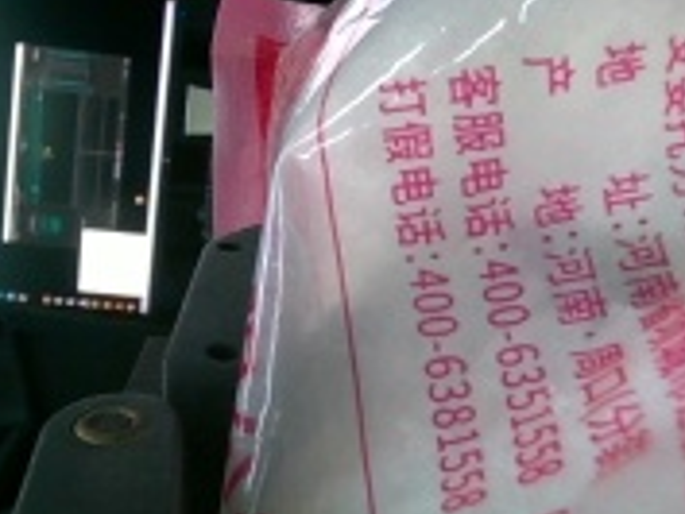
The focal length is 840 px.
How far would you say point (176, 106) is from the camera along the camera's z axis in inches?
66.23

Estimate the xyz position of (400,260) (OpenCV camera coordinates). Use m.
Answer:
(0.007, 0.001, 0.095)

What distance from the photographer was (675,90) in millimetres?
94

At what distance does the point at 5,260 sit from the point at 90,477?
1769mm

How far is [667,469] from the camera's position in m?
0.07

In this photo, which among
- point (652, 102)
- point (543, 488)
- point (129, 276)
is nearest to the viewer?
point (543, 488)

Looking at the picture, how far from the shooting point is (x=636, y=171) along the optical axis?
0.304 ft

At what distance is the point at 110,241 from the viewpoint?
5.619 feet

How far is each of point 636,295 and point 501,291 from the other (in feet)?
0.04

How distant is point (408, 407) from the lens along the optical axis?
0.08m

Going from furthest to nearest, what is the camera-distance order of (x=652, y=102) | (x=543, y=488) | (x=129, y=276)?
(x=129, y=276)
(x=652, y=102)
(x=543, y=488)

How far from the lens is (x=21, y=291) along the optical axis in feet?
5.65

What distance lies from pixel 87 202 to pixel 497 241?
1696 mm

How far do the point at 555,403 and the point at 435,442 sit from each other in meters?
0.01

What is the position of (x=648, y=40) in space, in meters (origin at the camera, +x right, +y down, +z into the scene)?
(0.035, -0.025, 0.097)

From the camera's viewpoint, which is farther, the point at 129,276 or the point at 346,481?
the point at 129,276

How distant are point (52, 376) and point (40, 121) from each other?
600mm

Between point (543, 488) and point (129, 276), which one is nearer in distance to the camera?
point (543, 488)

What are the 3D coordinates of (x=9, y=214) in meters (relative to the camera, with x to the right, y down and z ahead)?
(-0.672, -0.085, 1.700)

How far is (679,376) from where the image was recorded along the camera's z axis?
7.5 centimetres

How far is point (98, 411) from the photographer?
83 millimetres

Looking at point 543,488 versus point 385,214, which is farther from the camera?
point 385,214
